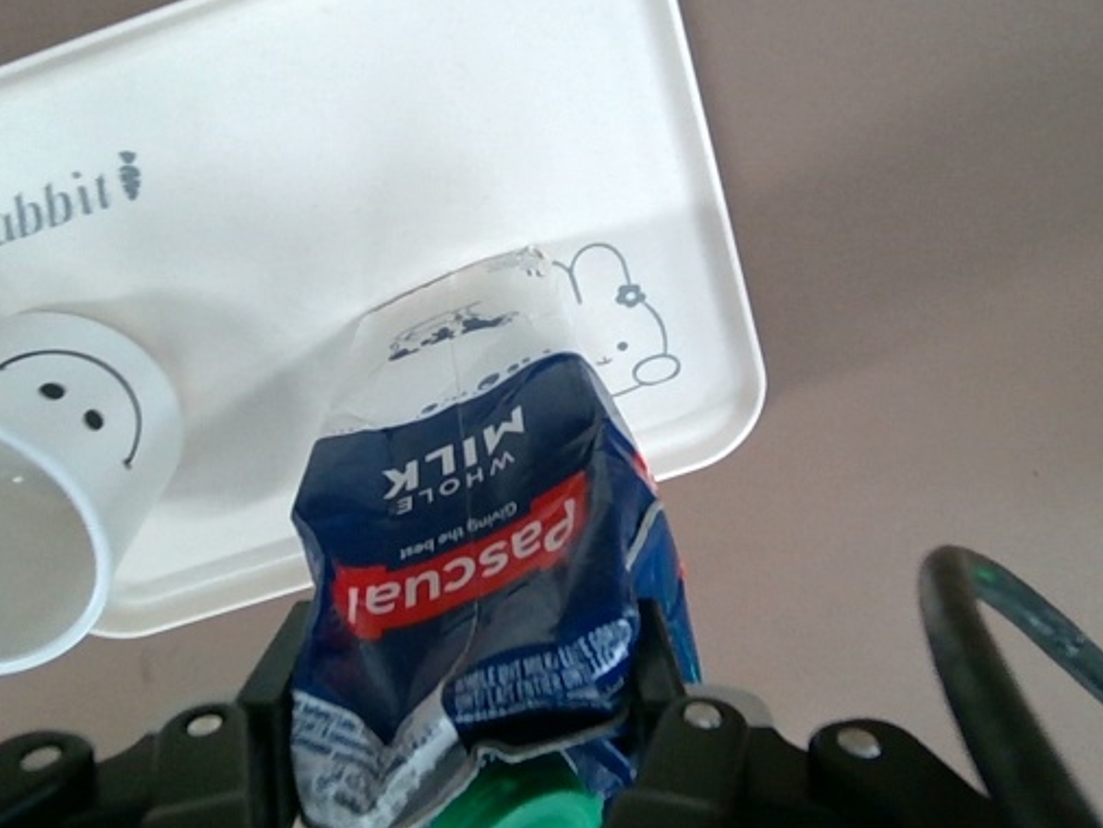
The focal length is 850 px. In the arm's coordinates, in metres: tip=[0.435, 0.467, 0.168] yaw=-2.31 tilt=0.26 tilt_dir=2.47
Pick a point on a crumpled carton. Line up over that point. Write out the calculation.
Crumpled carton: at (471, 548)
Spot straight below the gripper: (488, 329)
Offset right in the image: about 0.001 m
Offset up in the image: about 0.029 m (as if seen from straight overhead; perspective puts the point's pixel below the landing spot)
Image right, in the arm's axes = (cos(yaw), sin(yaw)) = (cos(-2.31), sin(-2.31)) = (-0.674, -0.739)
Image up, in the arm's axes = (-sin(yaw), cos(yaw)) = (0.739, -0.674)
Move = offset right * image right + offset up * image up = 0.001 * (-0.674, -0.739) + 0.029 * (0.739, -0.674) = (0.021, -0.020) m
Target = tip + move = (0.435, 0.467) + (0.021, -0.020) = (0.456, 0.447) m
Distance to move = sqrt(0.021^2 + (-0.020)^2) = 0.029 m
Already lined up (within 0.02 m)? 0.029 >= 0.02, so no
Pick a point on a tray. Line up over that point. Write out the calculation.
Tray: at (310, 131)
Spot straight below the gripper: (488, 329)
Offset right in the image: about -0.057 m
Offset up in the image: about 0.073 m
Image right, in the arm's axes = (cos(yaw), sin(yaw)) = (cos(-2.31), sin(-2.31)) = (-0.674, -0.739)
Image up, in the arm's axes = (-sin(yaw), cos(yaw)) = (0.739, -0.674)
Move = offset right * image right + offset up * image up = -0.057 * (-0.674, -0.739) + 0.073 * (0.739, -0.674) = (0.092, -0.007) m
Target = tip + move = (0.435, 0.467) + (0.092, -0.007) = (0.527, 0.460) m
Distance to move = sqrt(0.092^2 + (-0.007)^2) = 0.092 m
Already lined up (within 0.02 m)? 0.092 >= 0.02, so no
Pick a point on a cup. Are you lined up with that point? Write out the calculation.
Cup: at (5, 482)
Spot straight below the gripper: (488, 329)
Offset right in the image: about -0.171 m
Offset up in the image: about -0.042 m
Image right, in the arm's axes = (cos(yaw), sin(yaw)) = (cos(-2.31), sin(-2.31)) = (-0.674, -0.739)
Image up, in the arm's axes = (-sin(yaw), cos(yaw)) = (0.739, -0.674)
Move = offset right * image right + offset up * image up = -0.171 * (-0.674, -0.739) + (-0.042) * (0.739, -0.674) = (0.084, 0.155) m
Target = tip + move = (0.435, 0.467) + (0.084, 0.155) = (0.519, 0.622) m
Distance to move = sqrt(0.084^2 + 0.155^2) = 0.176 m
Lined up (within 0.02 m)? 0.176 >= 0.02, so no
